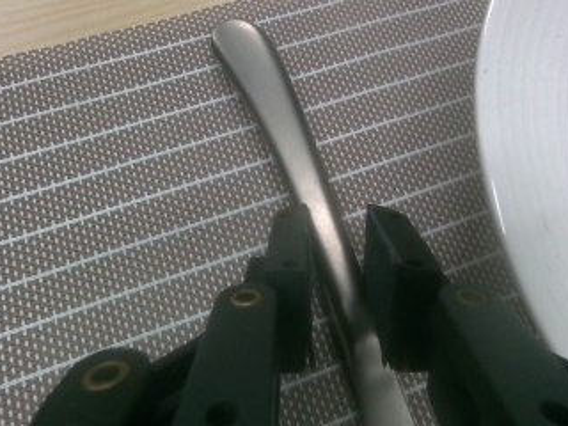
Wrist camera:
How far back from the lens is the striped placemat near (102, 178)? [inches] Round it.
5in

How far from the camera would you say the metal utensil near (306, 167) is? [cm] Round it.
11cm

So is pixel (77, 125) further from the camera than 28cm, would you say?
no

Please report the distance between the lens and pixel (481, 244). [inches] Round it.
4in

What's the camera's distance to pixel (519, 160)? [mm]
84mm

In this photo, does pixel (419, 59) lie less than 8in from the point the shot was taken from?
yes

